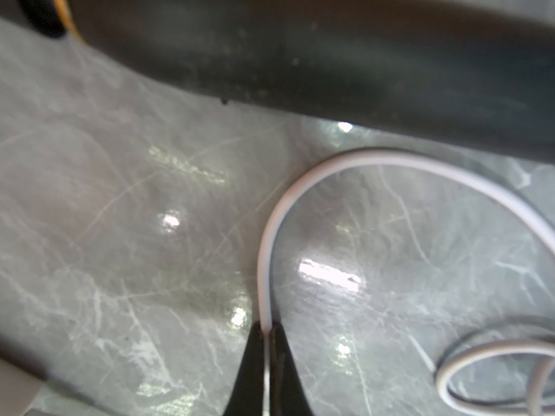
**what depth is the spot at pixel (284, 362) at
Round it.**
7 cm

